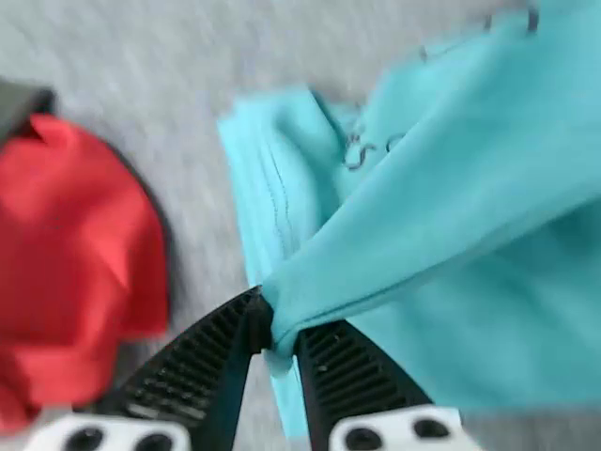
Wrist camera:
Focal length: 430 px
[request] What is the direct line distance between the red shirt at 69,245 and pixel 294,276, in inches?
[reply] 4.2 in
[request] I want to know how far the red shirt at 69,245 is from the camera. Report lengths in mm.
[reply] 179 mm
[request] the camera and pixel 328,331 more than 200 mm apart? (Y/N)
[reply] N
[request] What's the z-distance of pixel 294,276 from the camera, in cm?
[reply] 12.7 cm
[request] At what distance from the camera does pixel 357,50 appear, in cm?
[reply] 19.8 cm
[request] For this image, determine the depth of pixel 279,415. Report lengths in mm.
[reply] 197 mm
